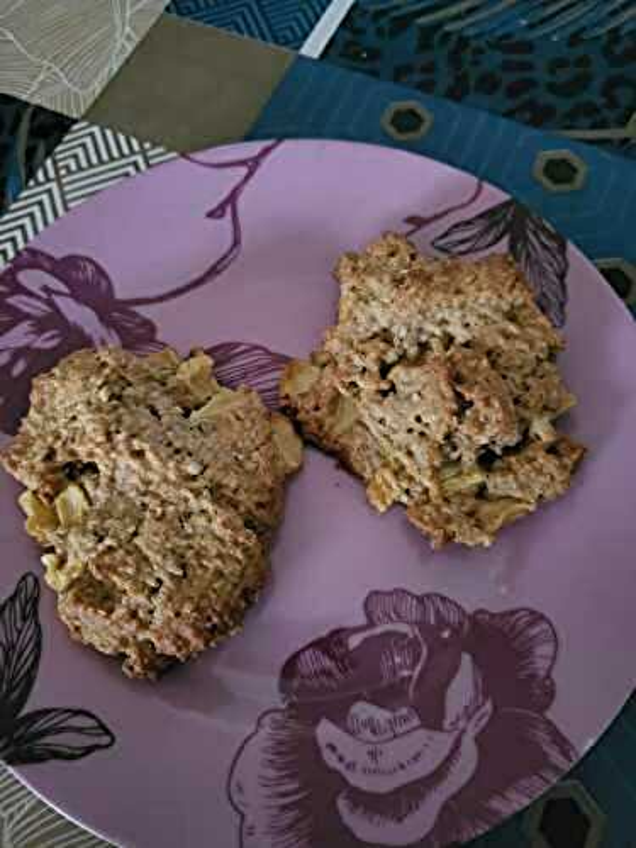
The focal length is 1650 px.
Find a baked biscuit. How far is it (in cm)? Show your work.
Position in the image: (440, 390)
Opposite edges: (348, 255), (518, 516)
Span in the image = √((518 - 348)² + (516 - 255)²) = 311 px
Physical span ≈ 9.0 cm
Distance from the camera = focal length × physical span / span in the image = 1650 × 9.0 / 311 = 47.7 cm
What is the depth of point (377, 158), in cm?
52.0
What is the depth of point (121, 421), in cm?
46.5
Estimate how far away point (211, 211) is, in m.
0.518
